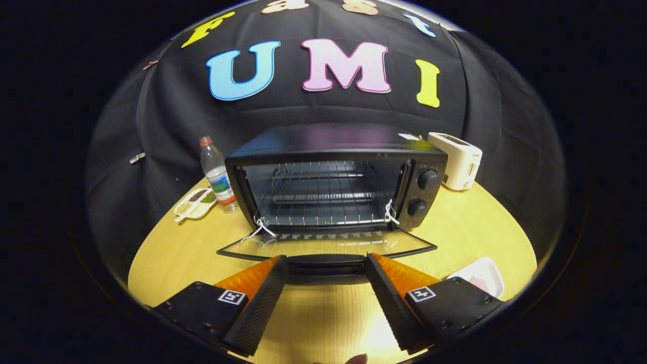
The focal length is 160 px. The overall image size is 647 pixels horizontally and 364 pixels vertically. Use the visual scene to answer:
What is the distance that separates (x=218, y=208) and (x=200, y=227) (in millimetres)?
98

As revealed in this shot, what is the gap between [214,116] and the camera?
522 millimetres

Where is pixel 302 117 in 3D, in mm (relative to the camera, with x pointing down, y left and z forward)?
(-308, 105, 599)

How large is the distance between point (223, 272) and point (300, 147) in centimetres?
29.3

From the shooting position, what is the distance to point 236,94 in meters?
0.488

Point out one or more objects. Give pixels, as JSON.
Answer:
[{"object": "round wooden table", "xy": [470, 227]}]

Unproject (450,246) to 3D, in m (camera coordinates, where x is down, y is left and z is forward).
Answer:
(0.146, -0.250, 0.237)

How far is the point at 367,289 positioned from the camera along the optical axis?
19.2cm

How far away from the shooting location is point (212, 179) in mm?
304

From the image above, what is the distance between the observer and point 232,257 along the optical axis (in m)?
0.250

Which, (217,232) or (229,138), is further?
(229,138)

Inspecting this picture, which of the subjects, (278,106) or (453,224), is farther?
(278,106)

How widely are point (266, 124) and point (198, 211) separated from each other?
0.462 meters

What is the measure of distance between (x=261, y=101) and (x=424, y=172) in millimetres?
636

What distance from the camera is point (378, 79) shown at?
52.0cm

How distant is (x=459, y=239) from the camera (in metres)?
0.244

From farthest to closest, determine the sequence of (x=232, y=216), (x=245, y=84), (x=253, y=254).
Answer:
(x=245, y=84)
(x=232, y=216)
(x=253, y=254)

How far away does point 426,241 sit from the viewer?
10.37 inches
